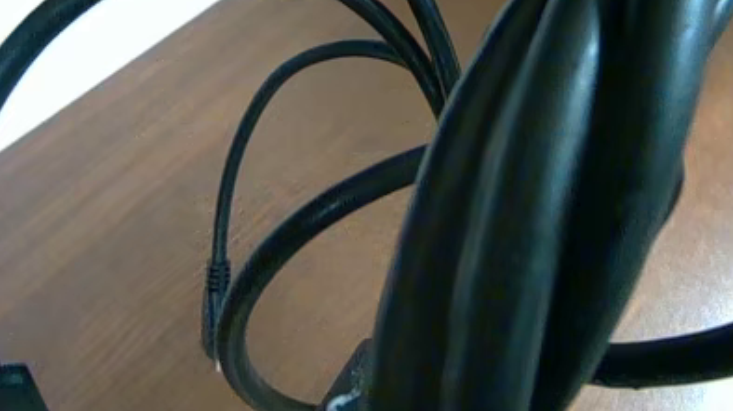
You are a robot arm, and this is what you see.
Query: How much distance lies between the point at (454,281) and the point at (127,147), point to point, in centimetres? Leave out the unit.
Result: 54.8
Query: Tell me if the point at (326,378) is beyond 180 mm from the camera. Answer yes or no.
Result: Yes.
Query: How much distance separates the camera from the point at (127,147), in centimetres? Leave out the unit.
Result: 56.5
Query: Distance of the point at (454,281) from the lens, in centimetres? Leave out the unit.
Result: 6.8
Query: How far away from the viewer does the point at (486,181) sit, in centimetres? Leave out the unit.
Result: 6.7
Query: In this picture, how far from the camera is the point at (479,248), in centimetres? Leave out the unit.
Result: 6.7
